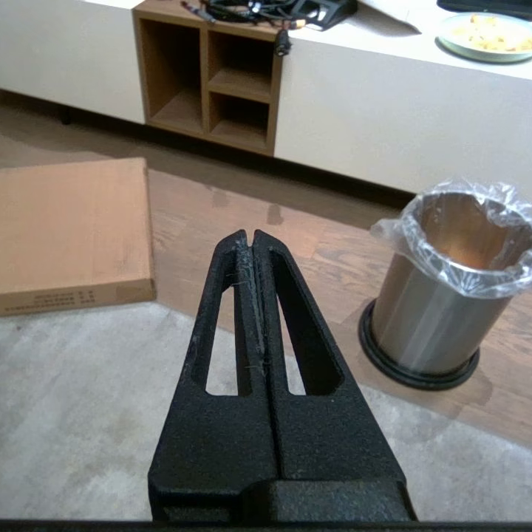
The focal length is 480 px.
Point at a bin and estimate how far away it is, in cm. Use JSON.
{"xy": [456, 289], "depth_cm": 66.2}
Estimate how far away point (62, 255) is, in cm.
106.2
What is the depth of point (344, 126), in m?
1.092
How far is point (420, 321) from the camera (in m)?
0.823
